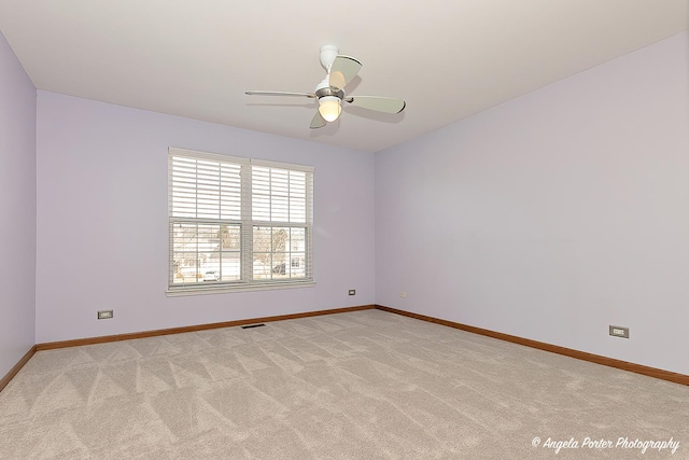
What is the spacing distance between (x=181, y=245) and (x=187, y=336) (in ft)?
3.82

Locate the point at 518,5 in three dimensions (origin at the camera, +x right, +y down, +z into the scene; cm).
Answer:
(122, -157, 249)

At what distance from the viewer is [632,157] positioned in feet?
10.3

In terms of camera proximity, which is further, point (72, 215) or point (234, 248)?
point (234, 248)

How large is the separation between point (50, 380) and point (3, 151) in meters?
1.90

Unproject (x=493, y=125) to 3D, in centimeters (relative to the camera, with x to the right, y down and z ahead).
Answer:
(183, -128, 436)

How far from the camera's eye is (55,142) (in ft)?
12.8

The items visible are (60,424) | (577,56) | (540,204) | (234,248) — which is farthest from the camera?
(234,248)

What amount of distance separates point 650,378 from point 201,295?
477 cm

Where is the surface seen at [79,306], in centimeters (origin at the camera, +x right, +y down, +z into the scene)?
(-297, 86, 397)

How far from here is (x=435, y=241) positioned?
514 centimetres

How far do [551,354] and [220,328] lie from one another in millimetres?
3937

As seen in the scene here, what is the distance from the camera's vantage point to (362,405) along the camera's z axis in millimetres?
2455

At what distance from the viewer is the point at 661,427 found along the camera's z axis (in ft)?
7.07

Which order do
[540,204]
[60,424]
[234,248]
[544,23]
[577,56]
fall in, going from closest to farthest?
[60,424], [544,23], [577,56], [540,204], [234,248]

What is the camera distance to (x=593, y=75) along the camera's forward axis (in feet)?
11.2

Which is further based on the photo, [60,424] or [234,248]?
[234,248]

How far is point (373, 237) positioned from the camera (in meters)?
6.32

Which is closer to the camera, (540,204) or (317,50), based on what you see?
(317,50)

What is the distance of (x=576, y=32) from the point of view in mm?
2814

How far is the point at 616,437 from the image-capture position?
6.68ft

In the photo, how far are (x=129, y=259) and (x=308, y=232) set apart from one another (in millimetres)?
2461

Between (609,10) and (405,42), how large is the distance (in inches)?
57.1
